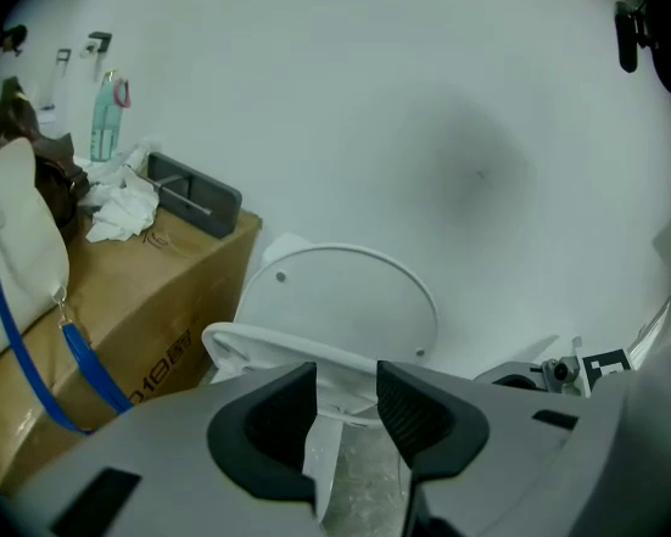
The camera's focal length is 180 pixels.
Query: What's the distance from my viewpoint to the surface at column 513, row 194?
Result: 32.6 centimeters
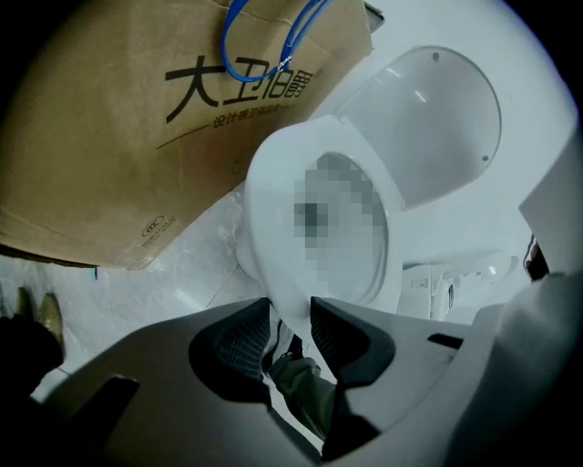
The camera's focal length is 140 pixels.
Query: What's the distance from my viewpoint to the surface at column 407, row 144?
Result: 25.1 centimeters
